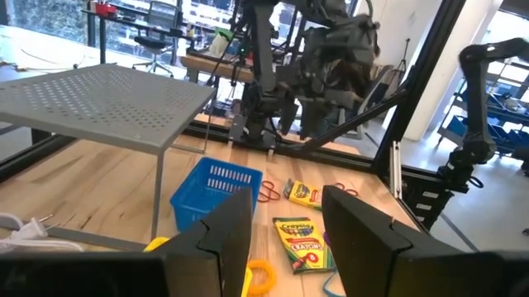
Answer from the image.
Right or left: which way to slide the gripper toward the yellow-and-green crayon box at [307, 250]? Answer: right
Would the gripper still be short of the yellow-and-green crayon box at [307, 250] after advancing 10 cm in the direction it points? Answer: yes
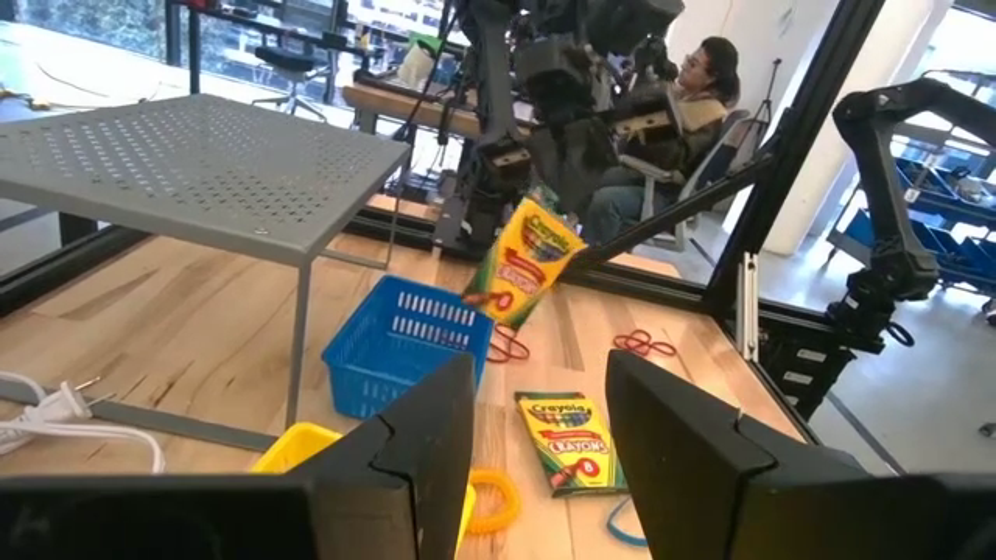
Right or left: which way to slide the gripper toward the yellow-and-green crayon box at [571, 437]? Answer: right
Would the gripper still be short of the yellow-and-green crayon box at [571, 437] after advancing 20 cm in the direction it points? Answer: yes
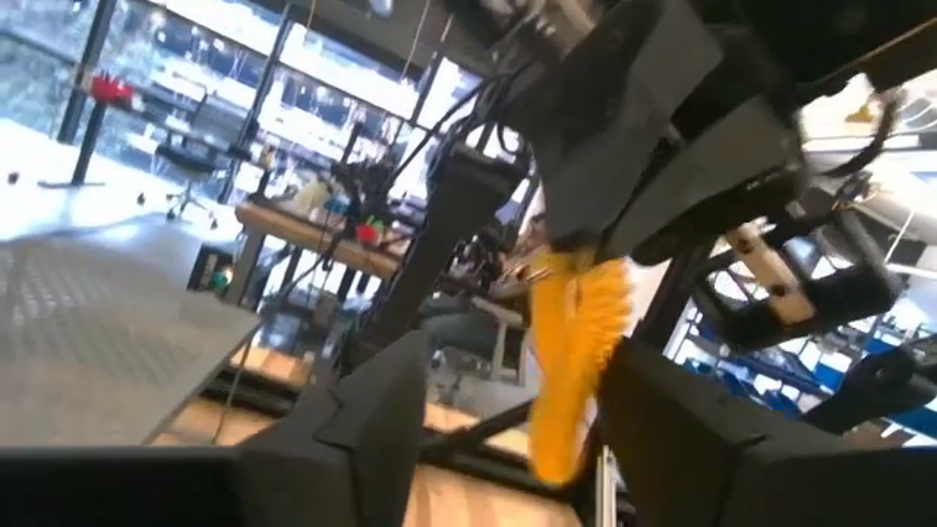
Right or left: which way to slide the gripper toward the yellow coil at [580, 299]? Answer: right
